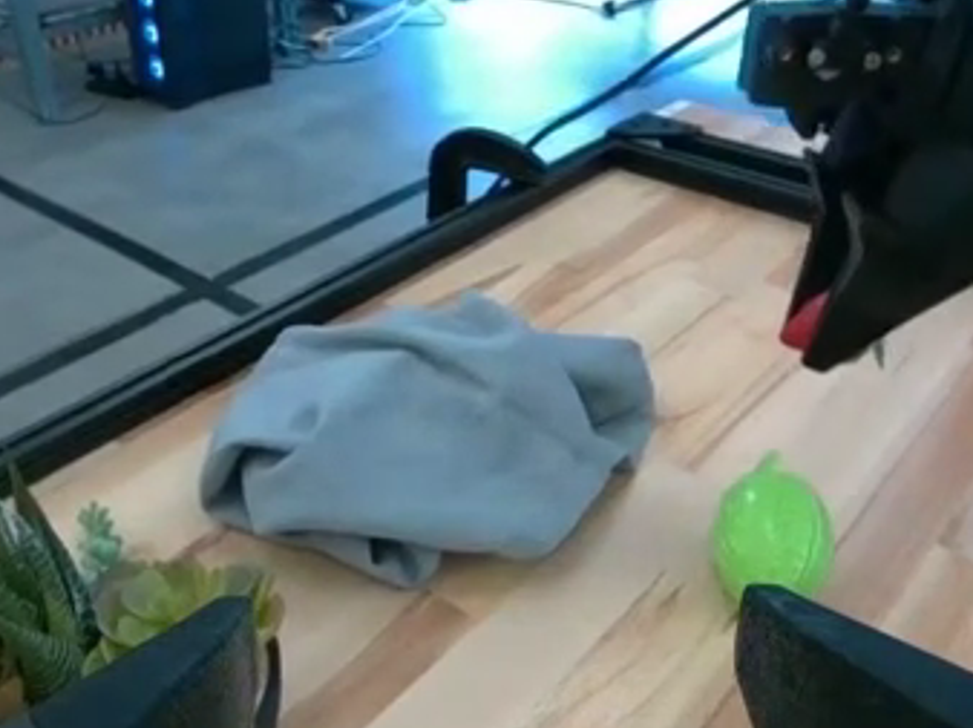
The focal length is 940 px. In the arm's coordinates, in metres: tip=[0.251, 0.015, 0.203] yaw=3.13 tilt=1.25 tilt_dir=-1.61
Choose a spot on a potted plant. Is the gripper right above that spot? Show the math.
Potted plant: at (10, 602)
Where the gripper would land: below the picture
Error right in the picture: about -0.121 m
Error up in the picture: about 0.120 m
Picture right, in the arm's axes = (cos(yaw), sin(yaw)) = (cos(3.13), sin(3.13)) = (-1.000, 0.012)
Picture up, in the arm's axes = (-sin(yaw), cos(yaw)) = (-0.012, -1.000)
Move = error right * picture right + error up * picture up = -0.121 * (-1.000, 0.012) + 0.120 * (-0.012, -1.000) = (0.120, -0.121) m
New position = tip + move = (0.251, 0.015) + (0.120, -0.121) = (0.371, -0.106) m
Distance to move = sqrt(0.120^2 + (-0.121)^2) = 0.170 m
Lined up (within 0.02 m)? 0.170 >= 0.02, so no
